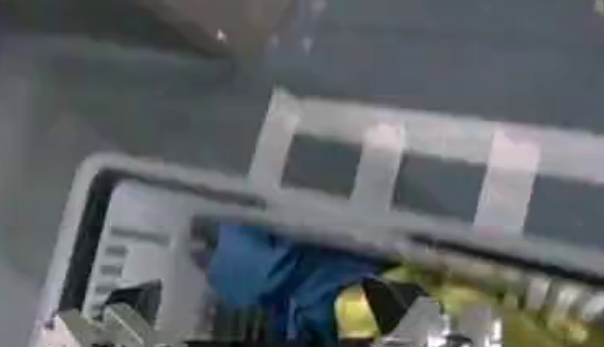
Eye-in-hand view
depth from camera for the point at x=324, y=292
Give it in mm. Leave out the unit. 500
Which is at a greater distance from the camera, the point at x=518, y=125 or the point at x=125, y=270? point at x=518, y=125
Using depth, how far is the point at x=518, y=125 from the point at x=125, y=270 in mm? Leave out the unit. 412
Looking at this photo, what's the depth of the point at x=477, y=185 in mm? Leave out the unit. 570
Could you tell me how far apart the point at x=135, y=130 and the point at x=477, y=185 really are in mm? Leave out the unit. 473
